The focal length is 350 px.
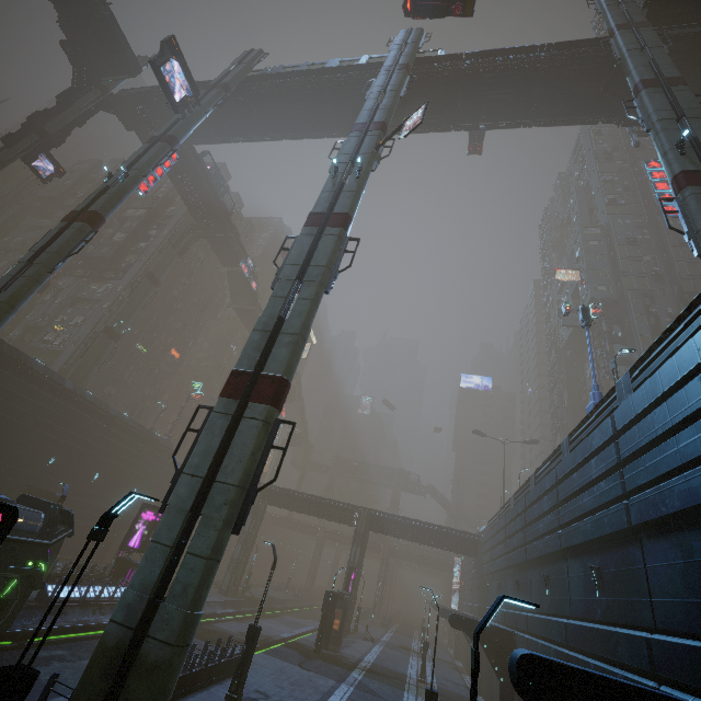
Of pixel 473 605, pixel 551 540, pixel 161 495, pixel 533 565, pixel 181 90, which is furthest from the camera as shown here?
pixel 161 495

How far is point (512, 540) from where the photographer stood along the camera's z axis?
76.6ft

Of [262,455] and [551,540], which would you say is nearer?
[262,455]

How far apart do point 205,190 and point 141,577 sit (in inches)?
1845

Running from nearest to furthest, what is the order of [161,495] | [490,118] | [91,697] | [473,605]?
[91,697] → [490,118] → [473,605] → [161,495]

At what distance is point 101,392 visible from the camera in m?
46.3

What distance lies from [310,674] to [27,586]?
50.8 feet

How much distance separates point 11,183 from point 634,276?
4524 inches

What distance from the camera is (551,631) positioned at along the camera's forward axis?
14.7 m

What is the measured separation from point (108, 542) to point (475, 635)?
4679cm

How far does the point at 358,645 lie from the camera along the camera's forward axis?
33.3m

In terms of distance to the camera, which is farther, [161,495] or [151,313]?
[151,313]

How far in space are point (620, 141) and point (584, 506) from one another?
7731cm

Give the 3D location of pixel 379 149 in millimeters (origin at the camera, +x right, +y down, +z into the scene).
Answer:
(1656, -11469, 20000)

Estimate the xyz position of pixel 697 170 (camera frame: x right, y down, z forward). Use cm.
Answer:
(1409, -733, 1425)

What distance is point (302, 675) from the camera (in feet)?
65.3

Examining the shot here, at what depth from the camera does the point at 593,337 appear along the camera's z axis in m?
44.8

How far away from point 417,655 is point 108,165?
93630mm

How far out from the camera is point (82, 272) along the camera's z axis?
5369 centimetres

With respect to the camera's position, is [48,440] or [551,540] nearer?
[551,540]

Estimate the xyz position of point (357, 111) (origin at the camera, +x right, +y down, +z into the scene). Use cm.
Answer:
(67, -2255, 3303)

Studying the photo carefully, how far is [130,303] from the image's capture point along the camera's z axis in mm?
43188

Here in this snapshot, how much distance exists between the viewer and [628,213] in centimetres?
5066
